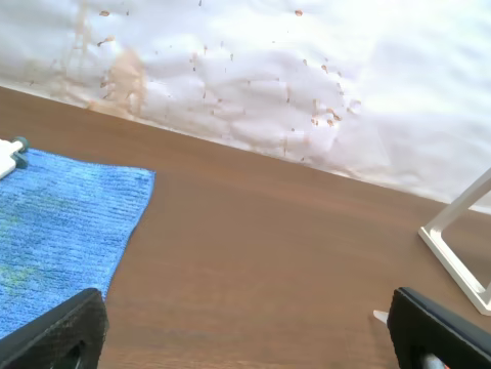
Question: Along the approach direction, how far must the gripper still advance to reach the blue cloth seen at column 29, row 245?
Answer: 15.5 cm.

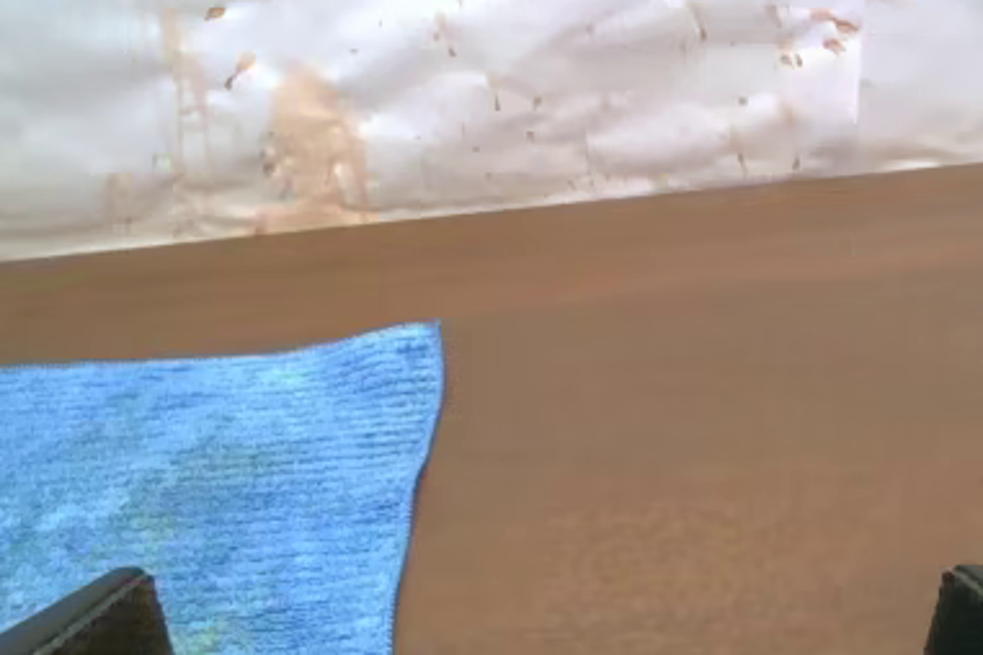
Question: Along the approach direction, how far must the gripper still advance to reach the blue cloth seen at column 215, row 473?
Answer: 22.5 cm.

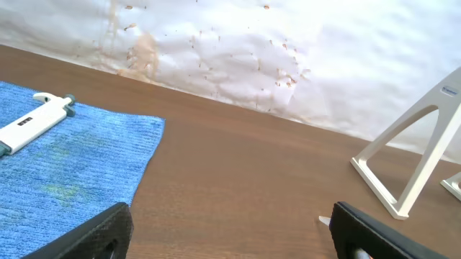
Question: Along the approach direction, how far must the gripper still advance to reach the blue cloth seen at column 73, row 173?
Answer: 14.9 cm.

